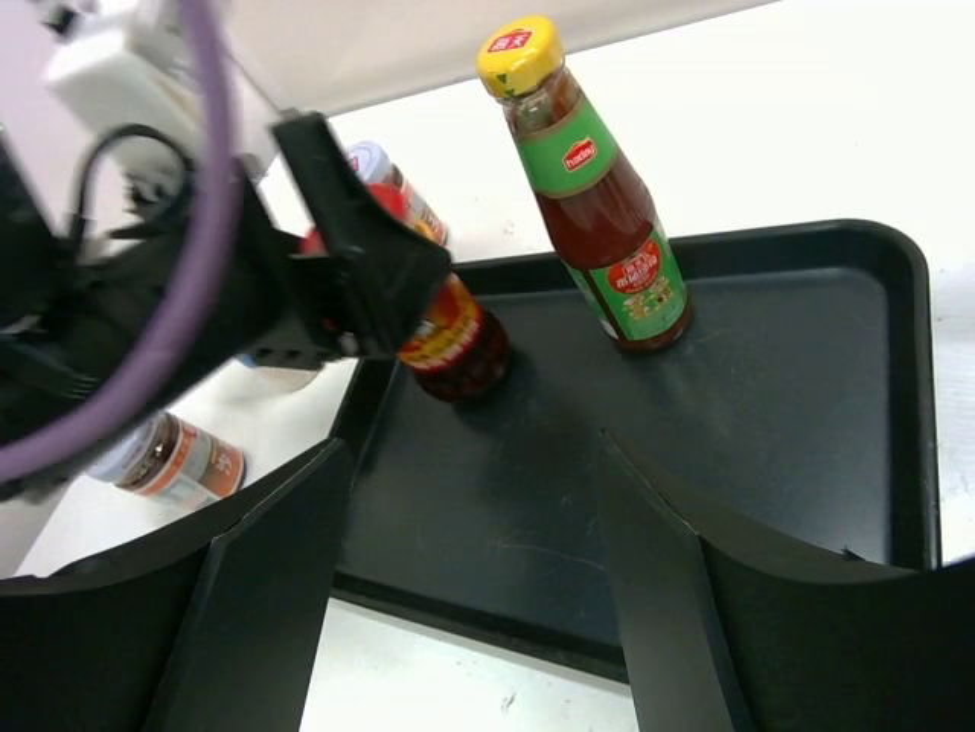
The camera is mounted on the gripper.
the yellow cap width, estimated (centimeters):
3.2
